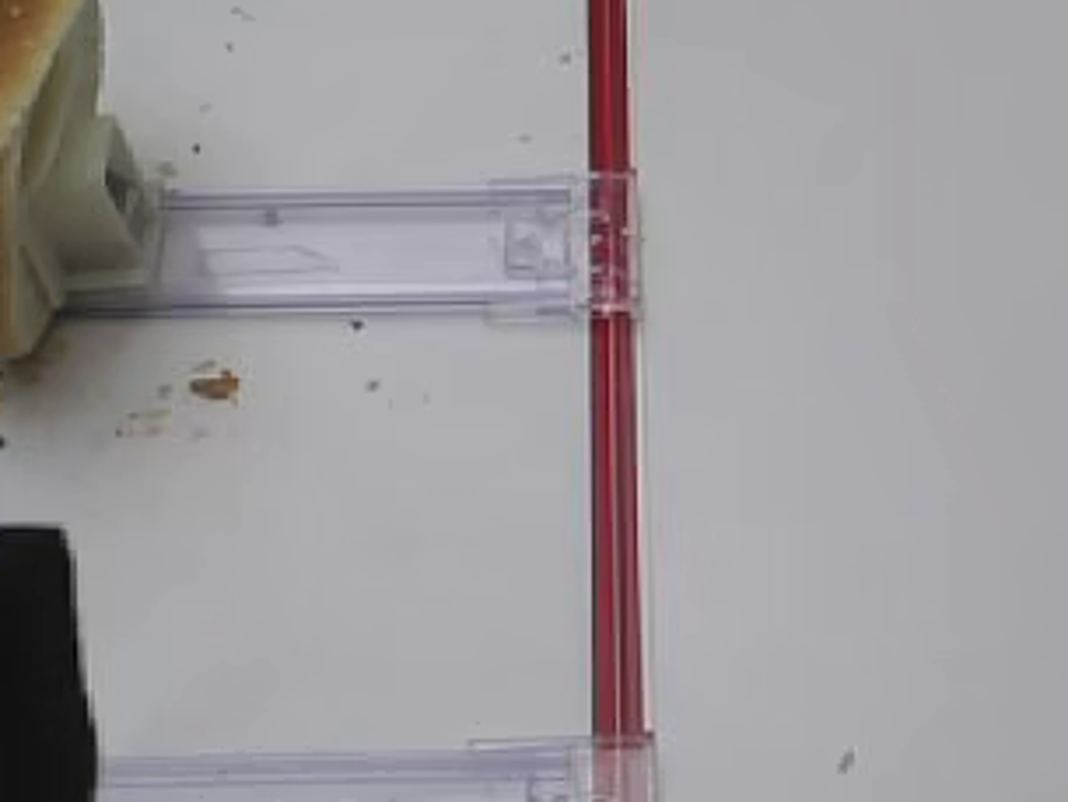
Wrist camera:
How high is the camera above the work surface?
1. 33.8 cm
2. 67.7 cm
1
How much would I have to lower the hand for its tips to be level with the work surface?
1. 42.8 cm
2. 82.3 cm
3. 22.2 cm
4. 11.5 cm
3
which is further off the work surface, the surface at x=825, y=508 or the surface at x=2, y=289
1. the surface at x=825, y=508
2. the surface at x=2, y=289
2
